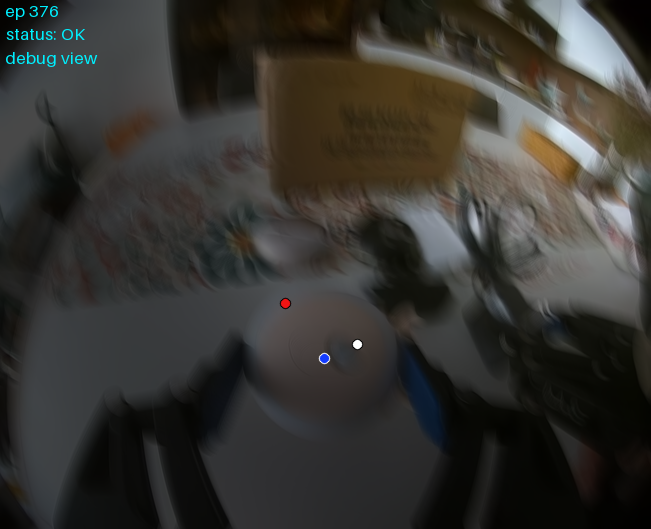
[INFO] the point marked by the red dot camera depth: 11 cm
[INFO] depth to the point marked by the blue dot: 9 cm
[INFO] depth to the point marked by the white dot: 10 cm
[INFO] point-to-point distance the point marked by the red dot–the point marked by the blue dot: 3 cm
